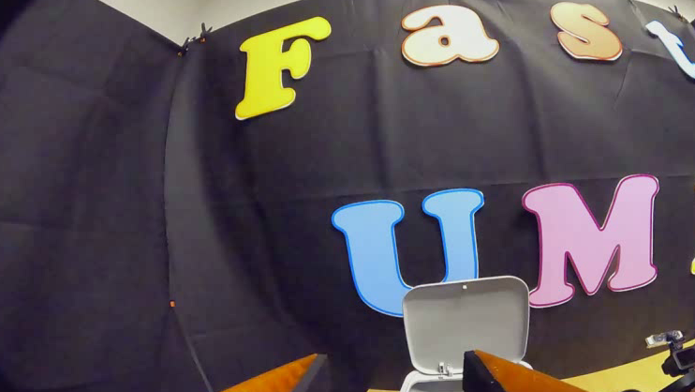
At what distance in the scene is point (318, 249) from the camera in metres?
0.70

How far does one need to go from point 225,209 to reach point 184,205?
117 millimetres

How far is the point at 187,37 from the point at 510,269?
4.256 ft

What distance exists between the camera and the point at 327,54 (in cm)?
72.4

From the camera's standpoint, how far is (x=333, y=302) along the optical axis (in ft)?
2.25

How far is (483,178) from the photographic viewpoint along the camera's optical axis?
58.1 centimetres

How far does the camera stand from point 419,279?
0.61 metres

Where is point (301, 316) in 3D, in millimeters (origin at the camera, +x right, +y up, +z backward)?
(-130, -350, -716)

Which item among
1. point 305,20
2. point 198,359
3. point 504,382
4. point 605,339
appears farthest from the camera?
point 305,20

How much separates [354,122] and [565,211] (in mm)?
527

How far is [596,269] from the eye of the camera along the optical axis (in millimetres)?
479

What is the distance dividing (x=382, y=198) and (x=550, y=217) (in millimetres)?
372

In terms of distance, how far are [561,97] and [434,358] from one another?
680 millimetres

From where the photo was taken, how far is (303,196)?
71.3 centimetres

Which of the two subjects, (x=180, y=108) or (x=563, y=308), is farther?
(x=180, y=108)

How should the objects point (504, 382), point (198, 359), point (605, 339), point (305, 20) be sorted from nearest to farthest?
point (504, 382) → point (605, 339) → point (198, 359) → point (305, 20)

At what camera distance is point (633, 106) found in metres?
0.45

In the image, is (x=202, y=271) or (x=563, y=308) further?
(x=202, y=271)

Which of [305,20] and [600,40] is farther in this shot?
[305,20]

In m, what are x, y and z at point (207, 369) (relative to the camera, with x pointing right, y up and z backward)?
(-0.417, -0.528, -0.638)

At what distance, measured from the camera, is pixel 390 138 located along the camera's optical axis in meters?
0.65

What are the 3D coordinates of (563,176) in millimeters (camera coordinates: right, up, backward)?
(456, 56, -520)

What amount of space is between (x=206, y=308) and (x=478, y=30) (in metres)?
1.06
